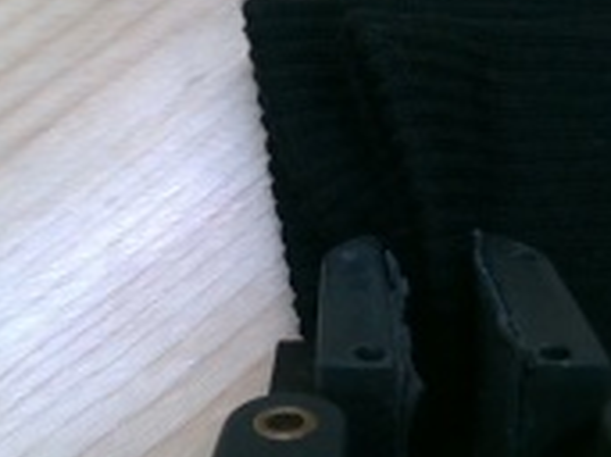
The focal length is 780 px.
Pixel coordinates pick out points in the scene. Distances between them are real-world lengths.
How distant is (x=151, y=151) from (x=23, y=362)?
0.04 m

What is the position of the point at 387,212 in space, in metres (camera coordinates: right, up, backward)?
(0.011, 0.002, -0.098)

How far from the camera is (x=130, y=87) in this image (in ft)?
0.41

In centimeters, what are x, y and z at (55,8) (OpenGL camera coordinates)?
(-4.0, 3.5, -12.6)

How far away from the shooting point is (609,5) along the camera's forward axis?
11.5cm

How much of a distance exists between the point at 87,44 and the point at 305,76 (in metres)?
0.04

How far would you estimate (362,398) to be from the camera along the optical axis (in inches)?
2.95

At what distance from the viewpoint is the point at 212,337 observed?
120 millimetres

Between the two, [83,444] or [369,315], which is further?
[83,444]

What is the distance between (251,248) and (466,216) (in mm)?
38

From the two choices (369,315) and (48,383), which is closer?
(369,315)

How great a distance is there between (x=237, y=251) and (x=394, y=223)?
3.3cm

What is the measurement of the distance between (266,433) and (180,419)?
0.172 ft

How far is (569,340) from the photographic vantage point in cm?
7.5

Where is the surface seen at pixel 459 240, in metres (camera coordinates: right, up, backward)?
(0.019, -0.002, -0.096)

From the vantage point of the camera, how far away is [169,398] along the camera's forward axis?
118 mm

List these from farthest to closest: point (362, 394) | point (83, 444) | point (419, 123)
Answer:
point (83, 444), point (419, 123), point (362, 394)

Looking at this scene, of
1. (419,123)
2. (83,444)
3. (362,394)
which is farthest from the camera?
(83,444)

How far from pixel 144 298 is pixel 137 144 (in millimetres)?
24

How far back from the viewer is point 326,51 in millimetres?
104

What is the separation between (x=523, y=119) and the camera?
0.343ft

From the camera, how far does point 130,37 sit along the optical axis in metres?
0.13
